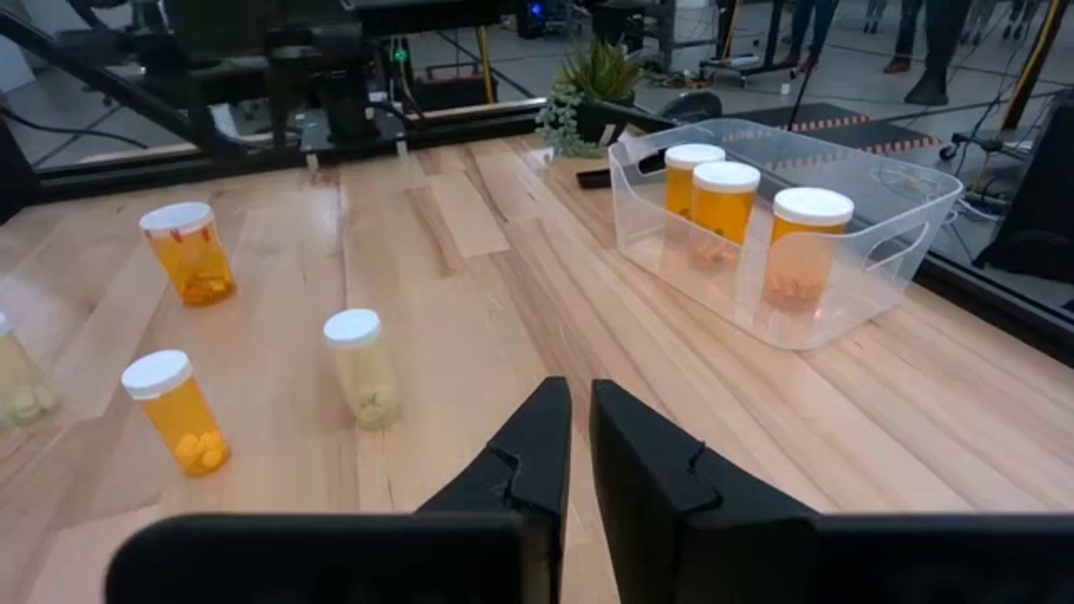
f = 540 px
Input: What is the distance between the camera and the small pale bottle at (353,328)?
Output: The small pale bottle at (353,328) is at a depth of 26.9 centimeters.
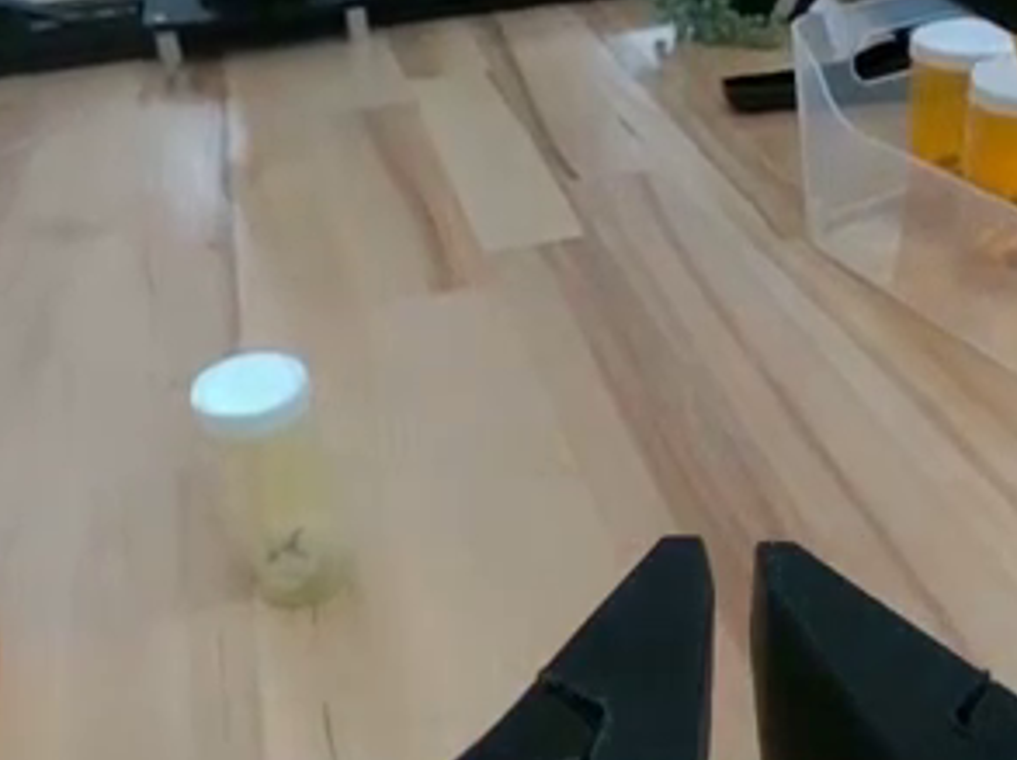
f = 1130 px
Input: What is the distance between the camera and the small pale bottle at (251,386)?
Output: The small pale bottle at (251,386) is at a depth of 26.7 centimeters.
